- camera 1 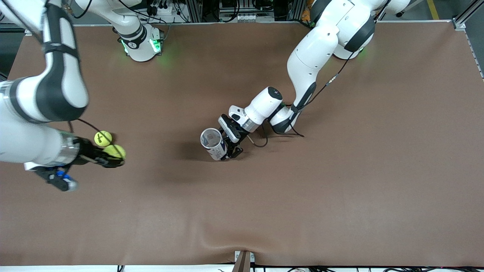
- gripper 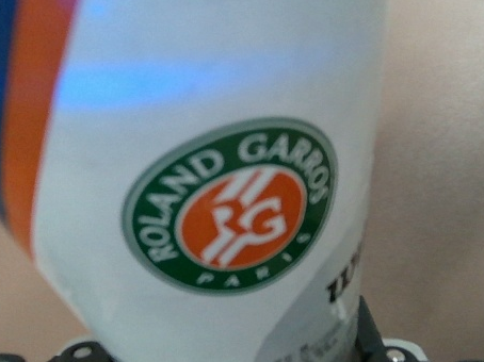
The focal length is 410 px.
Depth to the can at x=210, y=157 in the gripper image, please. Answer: ~0.058 m
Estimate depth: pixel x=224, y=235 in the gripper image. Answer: ~0.065 m
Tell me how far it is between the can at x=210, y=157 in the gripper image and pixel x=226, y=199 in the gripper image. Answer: ~0.007 m
